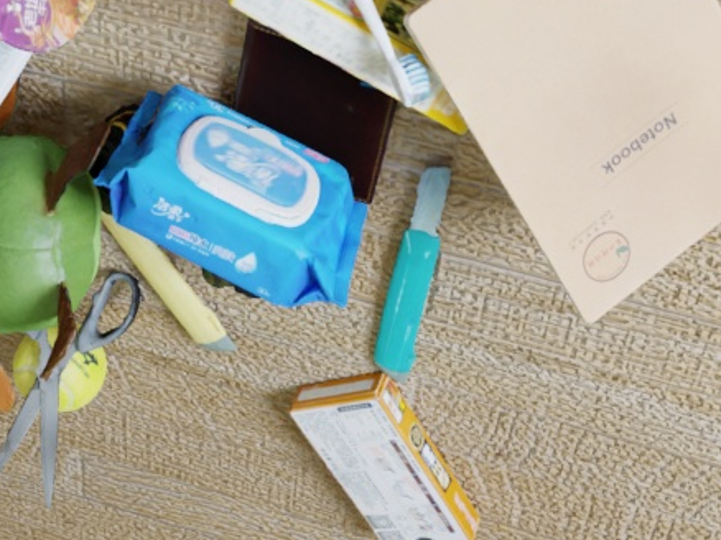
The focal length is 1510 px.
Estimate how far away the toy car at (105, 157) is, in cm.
94.9
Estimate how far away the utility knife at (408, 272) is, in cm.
95.2
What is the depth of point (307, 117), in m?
0.879
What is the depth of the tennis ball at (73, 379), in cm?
107.3
